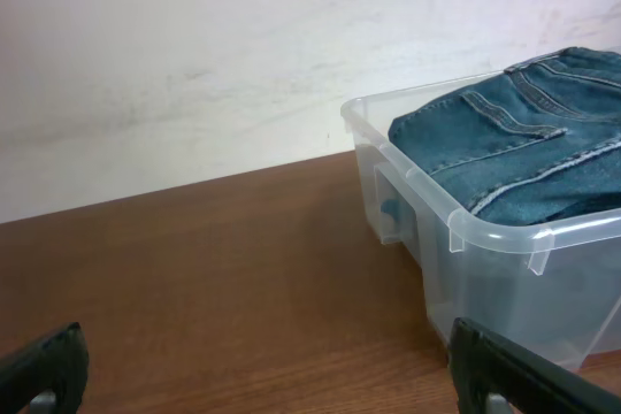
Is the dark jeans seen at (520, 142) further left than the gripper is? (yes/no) no
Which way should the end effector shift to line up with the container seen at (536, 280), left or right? right
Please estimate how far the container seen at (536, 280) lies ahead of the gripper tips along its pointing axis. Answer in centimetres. 9.0
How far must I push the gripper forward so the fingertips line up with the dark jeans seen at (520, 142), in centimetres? 19.0
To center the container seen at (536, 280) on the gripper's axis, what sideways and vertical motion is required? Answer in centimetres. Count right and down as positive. [14.2, 4.9]
